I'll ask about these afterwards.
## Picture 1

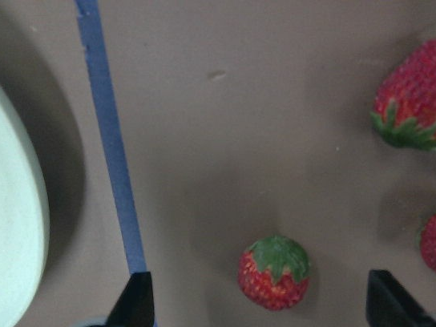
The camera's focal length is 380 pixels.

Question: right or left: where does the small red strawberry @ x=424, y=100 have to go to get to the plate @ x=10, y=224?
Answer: left

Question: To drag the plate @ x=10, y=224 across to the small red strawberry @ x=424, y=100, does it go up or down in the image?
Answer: up

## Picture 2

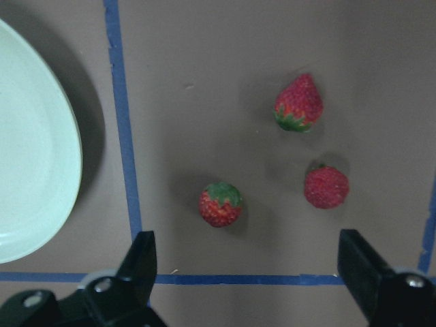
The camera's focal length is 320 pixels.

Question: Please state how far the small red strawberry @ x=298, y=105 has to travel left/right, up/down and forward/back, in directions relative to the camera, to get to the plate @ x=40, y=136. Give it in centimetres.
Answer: 18.1 centimeters to the left; 1.7 centimeters down; 3.1 centimeters forward

